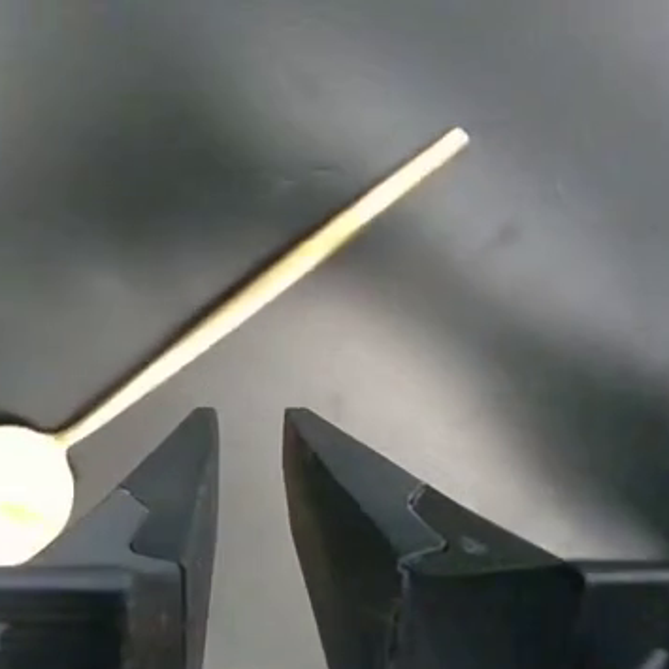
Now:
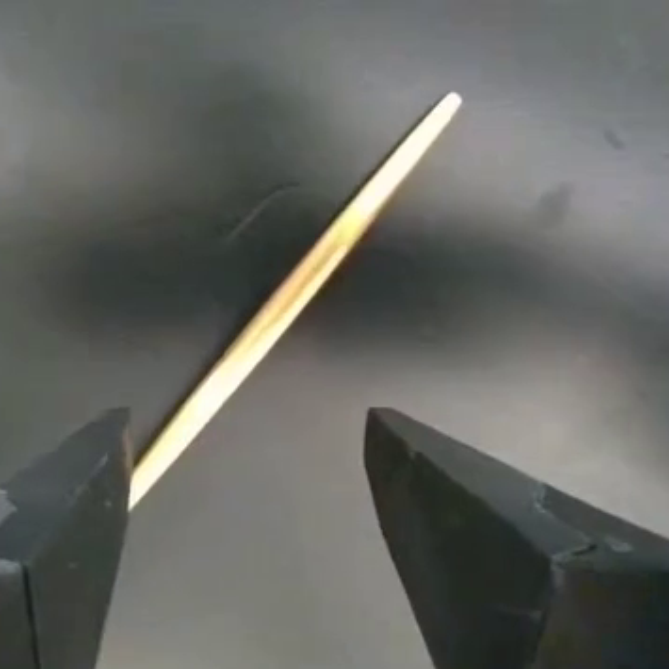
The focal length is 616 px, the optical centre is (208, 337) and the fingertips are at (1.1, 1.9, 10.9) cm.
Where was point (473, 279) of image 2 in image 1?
[413, 285]
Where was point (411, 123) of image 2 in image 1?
[422, 144]
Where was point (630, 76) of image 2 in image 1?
[584, 153]
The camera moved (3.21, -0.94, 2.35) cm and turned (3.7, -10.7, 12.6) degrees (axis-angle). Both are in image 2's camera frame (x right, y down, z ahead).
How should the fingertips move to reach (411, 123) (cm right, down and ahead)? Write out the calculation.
Match in image 1: (422, 144)
Lens distortion: small
With the camera's turn undone = (422, 144) rotated by (-3.7, 10.7, -12.6) degrees = (506, 116)
Disparity in x = 506 − 411 = 95 px
Pixels from centre = 506 − 208 = 298 px
Depth = (focal length × move right − pixels from centre × move ahead) ÷ disparity = (616 × 3.21 − 298 × 2.35) ÷ 95 = (1977.36 − 700.3) ÷ 95 = 1277.06 ÷ 95 = 13.4 cm
Right of the camera = (x − centre x) × depth ÷ focal length = (411 − 208) × 13.4 ÷ 616 = 4.4 cm
Down from the camera = (y − centre y) × depth ÷ focal length = (123 − 337) × 13.4 ÷ 616 = -4.7 cm
Offset = (right, down, depth) − fingertips = (4.4, -4.7, 13.4) − (1.1, 1.9, 10.9) = (3.3, -6.6, 2.5) cm
Between the fingers? no
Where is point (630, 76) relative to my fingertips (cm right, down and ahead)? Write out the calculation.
Match in image 1: (584, 153)
Lens distortion: small
With the camera's turn undone = (584, 153) rotated by (-3.7, 10.7, -12.6) degrees = (697, 74)
Disparity in x = 697 − 630 = 67 px
Pixels from centre = 697 − 208 = 489 px
Depth = (focal length × move right − pixels from centre × move ahead) ÷ disparity = (616 × 3.21 − 489 × 2.35) ÷ 67 = (1977.36 − 1149.15) ÷ 67 = 828.21 ÷ 67 = 12.4 cm
Right of the camera = (x − centre x) × depth ÷ focal length = (630 − 208) × 12.4 ÷ 616 = 8.5 cm
Down from the camera = (y − centre y) × depth ÷ focal length = (76 − 337) × 12.4 ÷ 616 = -5.3 cm
Offset = (right, down, depth) − fingertips = (8.5, -5.3, 12.4) − (1.1, 1.9, 10.9) = (7.4, -7.2, 1.5) cm
Between the fingers? no
